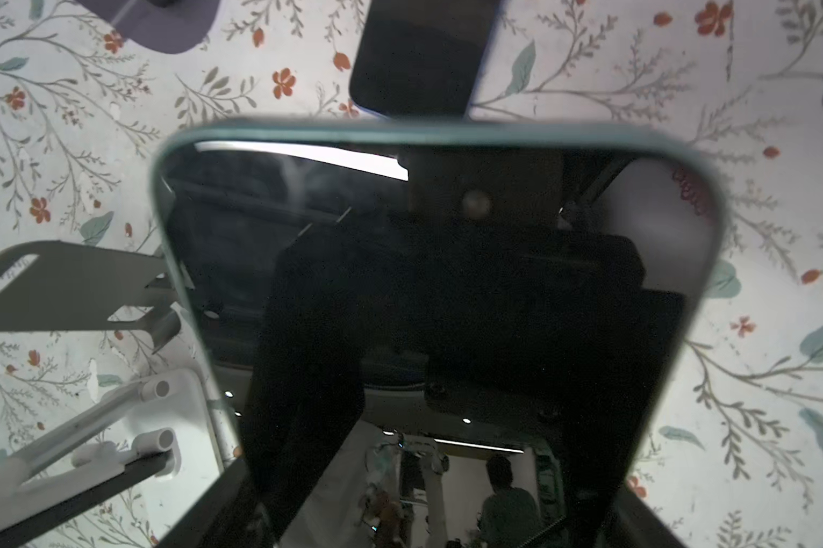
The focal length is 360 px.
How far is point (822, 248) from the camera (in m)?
0.18
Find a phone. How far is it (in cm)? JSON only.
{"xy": [434, 8], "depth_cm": 19.5}
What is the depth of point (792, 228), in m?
0.18
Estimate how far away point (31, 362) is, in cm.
27.3
